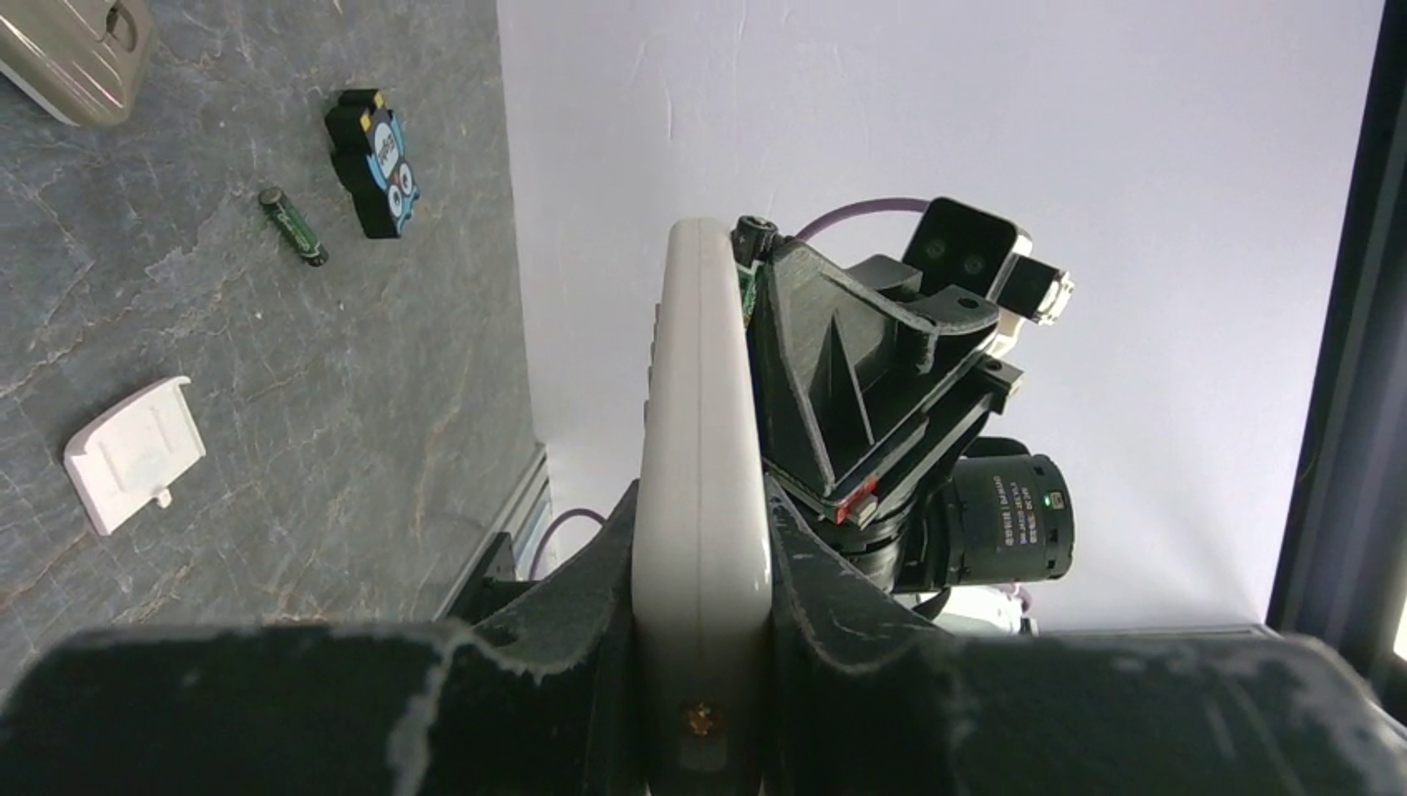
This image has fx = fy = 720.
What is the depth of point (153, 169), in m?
0.244
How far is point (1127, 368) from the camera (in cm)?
83.8
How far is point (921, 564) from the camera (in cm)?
32.1
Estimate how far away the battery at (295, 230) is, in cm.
31.7
